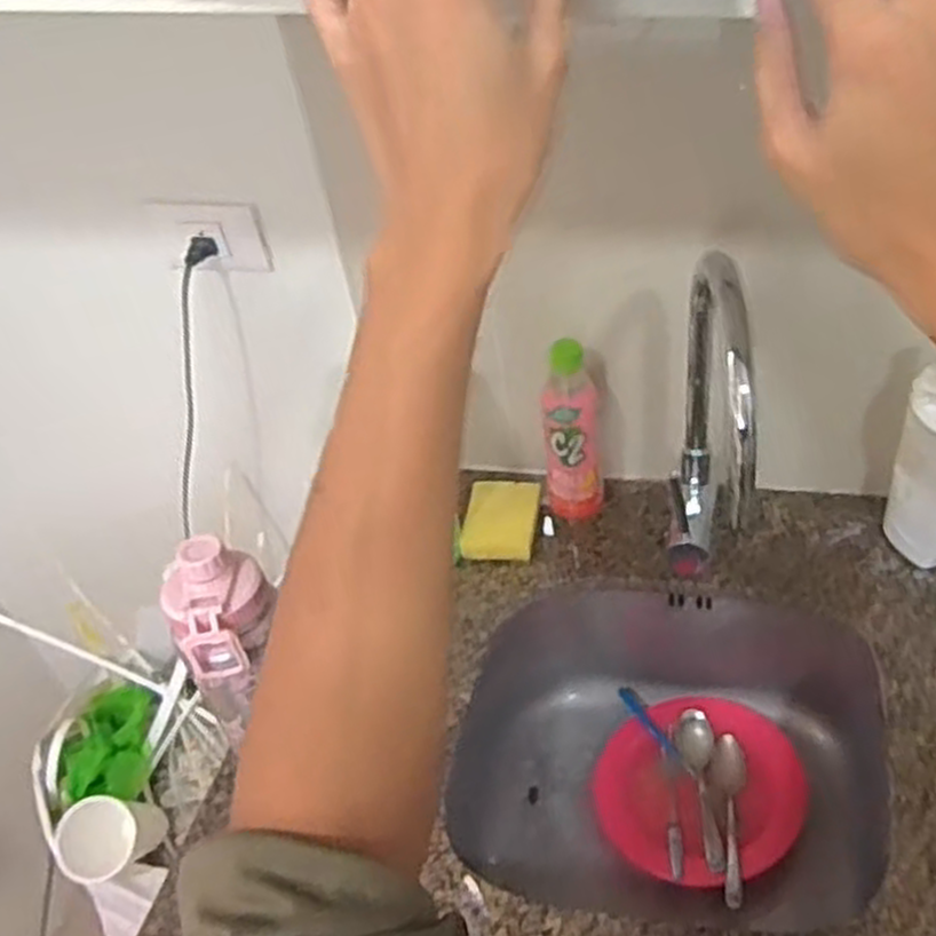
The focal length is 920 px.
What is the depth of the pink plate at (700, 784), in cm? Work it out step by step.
Edge pixels: (598, 758), (804, 828)
True size ~ 23.5 cm
Apparent size = sqrt((804 - 598)**2 + (828 - 758)**2) = 218 px
Distance from the camera = focal length * true size / apparent size = 920 * 23.5 / 218 = 99.2 cm
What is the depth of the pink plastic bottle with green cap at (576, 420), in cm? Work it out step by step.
Edge pixels: (567, 338), (576, 523)
True size ~ 19.6 cm
Apparent size = sqrt((576 - 567)**2 + (523 - 338)**2) = 185 px
Distance from the camera = focal length * true size / apparent size = 920 * 19.6 / 185 = 97.5 cm
